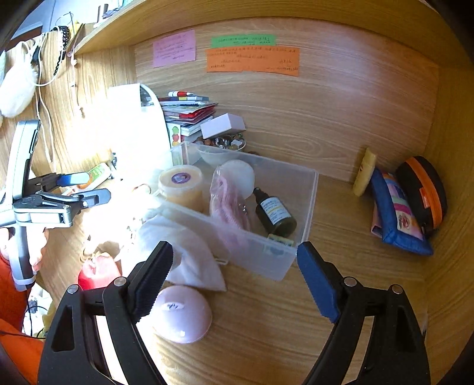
- the dark bottle at (275, 212) grasp width (inches): 1.6
- the dark bottle at (275, 212) depth estimate (inches): 9.5
- the pink dome at (181, 314) camera depth (inches): 5.2
- the white cloth at (190, 255)/the lidded tub at (181, 187) farther from lens: lidded tub
